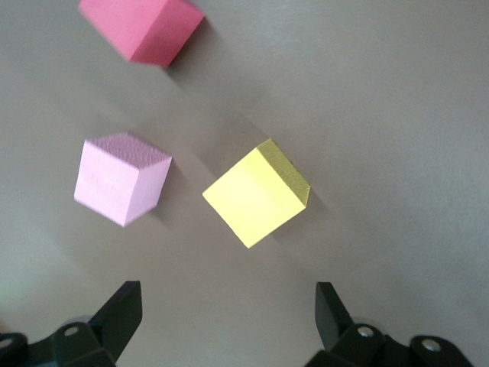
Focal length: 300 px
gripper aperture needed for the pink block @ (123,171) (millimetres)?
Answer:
Roughly 85 millimetres
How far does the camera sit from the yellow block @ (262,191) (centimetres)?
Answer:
Roughly 23.3 centimetres
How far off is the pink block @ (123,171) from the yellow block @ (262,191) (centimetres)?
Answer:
Roughly 12.8 centimetres
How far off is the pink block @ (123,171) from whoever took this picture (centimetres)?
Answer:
Roughly 26.4 centimetres
